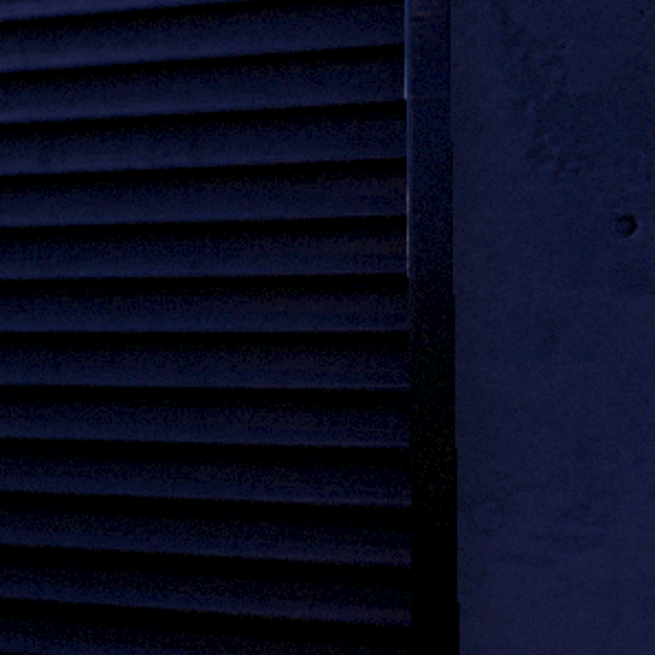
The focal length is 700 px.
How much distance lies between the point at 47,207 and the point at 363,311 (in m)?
0.88

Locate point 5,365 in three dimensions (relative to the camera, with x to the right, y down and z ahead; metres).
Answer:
(-0.82, 0.08, 1.97)

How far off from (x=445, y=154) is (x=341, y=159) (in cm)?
45

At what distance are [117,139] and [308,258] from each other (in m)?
0.59

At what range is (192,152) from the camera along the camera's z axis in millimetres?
1778

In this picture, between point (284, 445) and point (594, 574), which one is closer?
point (594, 574)

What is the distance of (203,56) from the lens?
175cm

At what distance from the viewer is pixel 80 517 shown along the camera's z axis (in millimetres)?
1931

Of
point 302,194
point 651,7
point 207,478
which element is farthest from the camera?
point 207,478

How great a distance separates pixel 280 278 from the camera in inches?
68.1

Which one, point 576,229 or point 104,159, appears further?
point 104,159

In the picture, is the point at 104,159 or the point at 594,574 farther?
the point at 104,159

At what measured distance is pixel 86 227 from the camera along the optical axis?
6.16 ft

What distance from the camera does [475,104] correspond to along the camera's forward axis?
50.4 inches

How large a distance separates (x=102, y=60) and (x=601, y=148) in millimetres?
1291

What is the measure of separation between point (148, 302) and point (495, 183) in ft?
3.16

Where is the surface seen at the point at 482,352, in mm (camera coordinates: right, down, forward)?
(298, 42, 1309)

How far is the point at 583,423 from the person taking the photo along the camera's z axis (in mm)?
1262

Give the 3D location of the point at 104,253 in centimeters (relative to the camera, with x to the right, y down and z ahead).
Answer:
(-55, -20, 187)

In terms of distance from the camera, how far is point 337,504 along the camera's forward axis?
1722 millimetres

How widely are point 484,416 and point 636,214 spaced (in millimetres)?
468

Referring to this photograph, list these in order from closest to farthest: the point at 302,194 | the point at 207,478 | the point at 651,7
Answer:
the point at 651,7
the point at 302,194
the point at 207,478

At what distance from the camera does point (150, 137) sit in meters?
1.81
